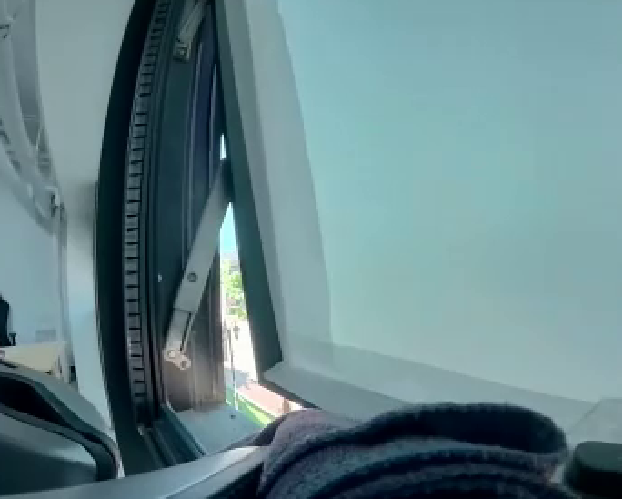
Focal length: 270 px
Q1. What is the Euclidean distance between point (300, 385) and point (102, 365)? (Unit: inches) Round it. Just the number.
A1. 9

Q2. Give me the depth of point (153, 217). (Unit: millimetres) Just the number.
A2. 268

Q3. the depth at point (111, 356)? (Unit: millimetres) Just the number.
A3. 241

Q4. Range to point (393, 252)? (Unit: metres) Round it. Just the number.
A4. 0.24

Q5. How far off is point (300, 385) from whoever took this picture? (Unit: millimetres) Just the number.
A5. 291

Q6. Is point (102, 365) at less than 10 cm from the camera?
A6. no

